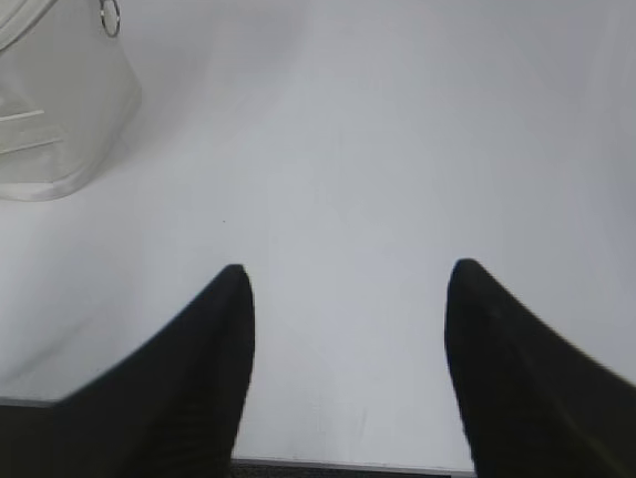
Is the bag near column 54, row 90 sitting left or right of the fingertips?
Left
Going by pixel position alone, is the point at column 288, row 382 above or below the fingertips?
Below
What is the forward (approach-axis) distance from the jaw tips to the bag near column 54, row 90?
259mm
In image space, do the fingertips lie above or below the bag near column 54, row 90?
Below
